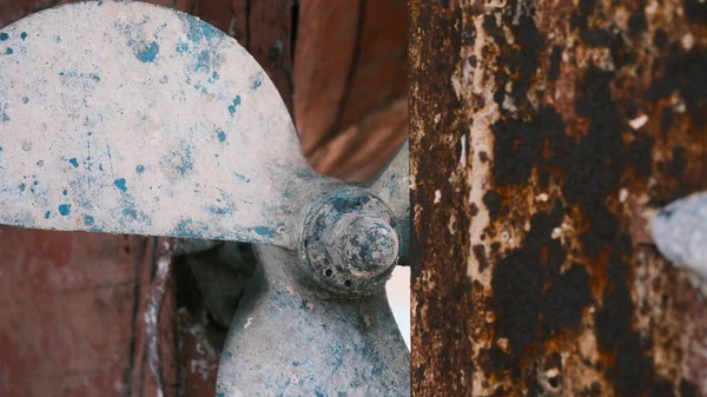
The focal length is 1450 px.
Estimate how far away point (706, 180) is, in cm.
113.8
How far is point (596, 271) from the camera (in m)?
1.20
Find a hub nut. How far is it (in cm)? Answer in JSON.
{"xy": [350, 243], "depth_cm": 164.1}
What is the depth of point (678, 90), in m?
1.16
